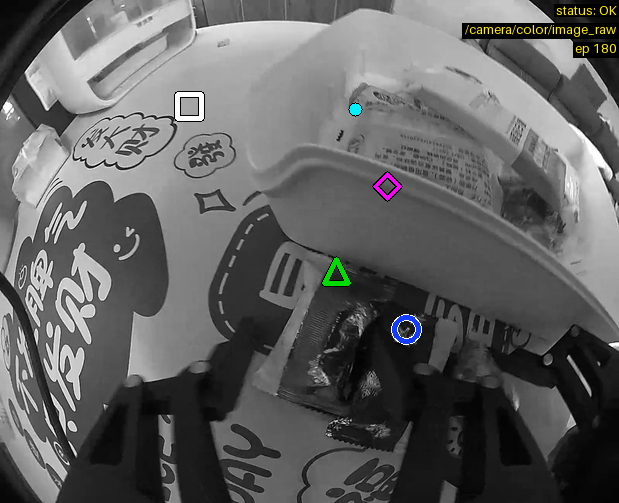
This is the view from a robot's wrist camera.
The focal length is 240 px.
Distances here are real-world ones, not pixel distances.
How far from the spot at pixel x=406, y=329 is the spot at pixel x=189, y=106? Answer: They're about 10.6 in apart.
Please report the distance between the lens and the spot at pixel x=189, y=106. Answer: Depth: 7.3 in.
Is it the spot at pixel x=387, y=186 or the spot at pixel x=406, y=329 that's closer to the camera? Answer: Pretty sure it's the spot at pixel x=387, y=186.
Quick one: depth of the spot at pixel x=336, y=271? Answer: About 4.8 in from the camera.
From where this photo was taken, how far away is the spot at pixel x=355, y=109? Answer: It's about 6.5 in away.
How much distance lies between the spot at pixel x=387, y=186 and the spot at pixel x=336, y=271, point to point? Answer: Roughly 2.8 in.
